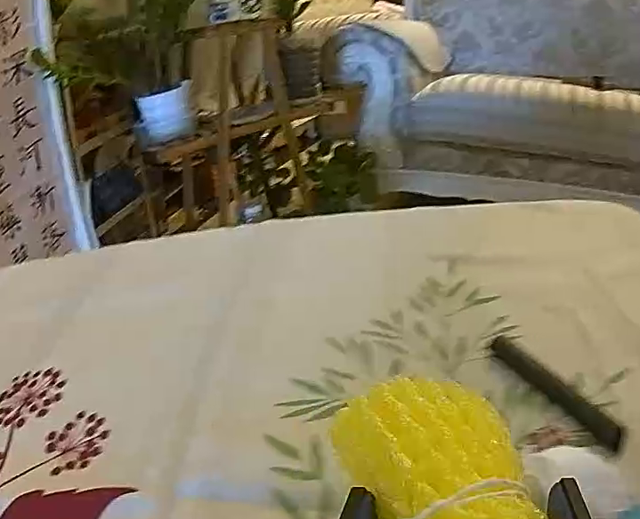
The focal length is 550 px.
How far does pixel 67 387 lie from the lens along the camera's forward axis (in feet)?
0.967

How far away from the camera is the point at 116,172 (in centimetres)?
157.6

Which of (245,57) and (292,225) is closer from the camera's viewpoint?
(292,225)

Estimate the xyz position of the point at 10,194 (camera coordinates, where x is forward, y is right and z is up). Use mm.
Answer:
(1009, -655, 164)

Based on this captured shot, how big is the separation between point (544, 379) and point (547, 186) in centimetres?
161.1

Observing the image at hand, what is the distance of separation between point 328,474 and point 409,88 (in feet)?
5.681

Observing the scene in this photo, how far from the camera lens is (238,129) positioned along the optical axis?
1.442m

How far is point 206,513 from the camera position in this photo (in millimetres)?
205

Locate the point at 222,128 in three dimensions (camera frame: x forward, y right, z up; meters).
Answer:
(1.397, -0.266, 0.345)

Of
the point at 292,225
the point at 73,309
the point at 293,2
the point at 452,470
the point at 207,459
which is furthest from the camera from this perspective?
the point at 293,2

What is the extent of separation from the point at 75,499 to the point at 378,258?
250 millimetres

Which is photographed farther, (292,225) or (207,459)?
(292,225)

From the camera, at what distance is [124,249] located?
45.6 centimetres

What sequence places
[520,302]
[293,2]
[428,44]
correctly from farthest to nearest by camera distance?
[428,44] → [293,2] → [520,302]

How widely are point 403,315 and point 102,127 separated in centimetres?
137.7

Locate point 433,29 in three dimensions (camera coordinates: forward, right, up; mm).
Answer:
(2161, 419, 995)

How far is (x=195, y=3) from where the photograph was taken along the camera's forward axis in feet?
4.496

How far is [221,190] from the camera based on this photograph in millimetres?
1453

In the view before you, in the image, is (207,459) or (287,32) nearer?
(207,459)

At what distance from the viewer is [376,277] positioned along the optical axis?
356 mm

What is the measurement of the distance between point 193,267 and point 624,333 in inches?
11.79

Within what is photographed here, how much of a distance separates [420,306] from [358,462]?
0.210 m

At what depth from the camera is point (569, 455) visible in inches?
6.05
